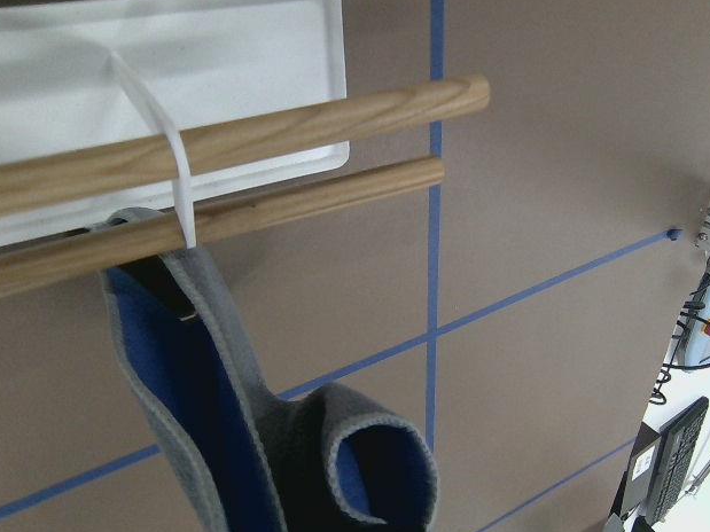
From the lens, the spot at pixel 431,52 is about 344 mm away.
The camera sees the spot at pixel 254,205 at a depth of 218 mm.
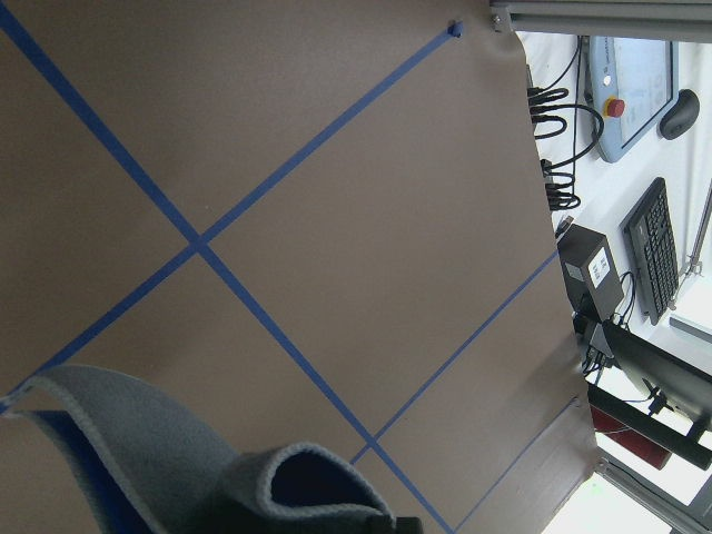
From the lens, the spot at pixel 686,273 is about 1412 mm away.
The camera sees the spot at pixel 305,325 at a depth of 545 mm.
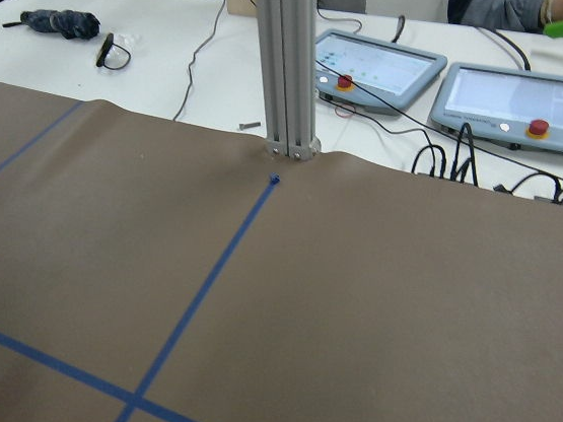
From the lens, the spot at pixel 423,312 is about 481 mm away.
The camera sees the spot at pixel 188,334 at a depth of 480 mm.
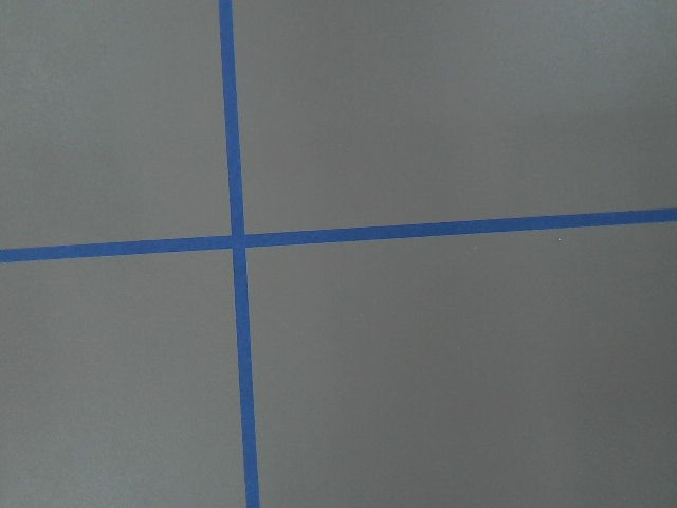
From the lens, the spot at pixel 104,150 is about 371 mm away.
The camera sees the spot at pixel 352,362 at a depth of 371 mm.
